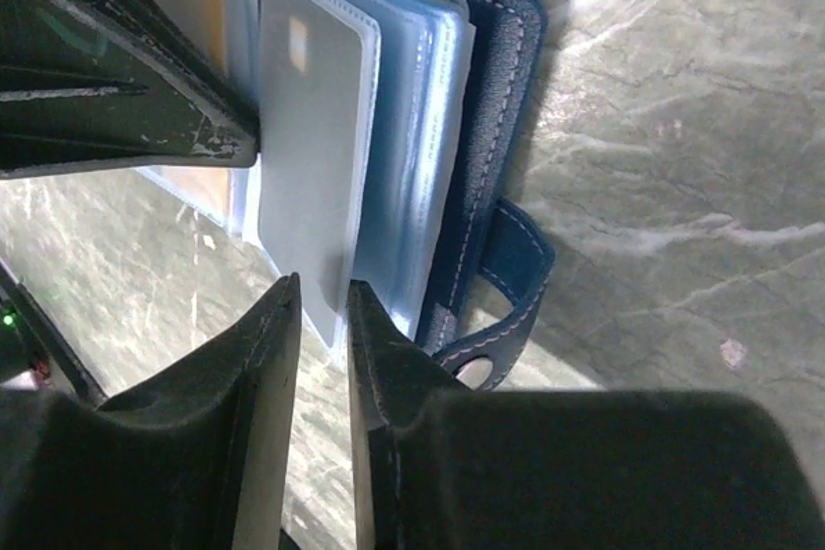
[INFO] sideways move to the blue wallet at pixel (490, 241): right 4 cm
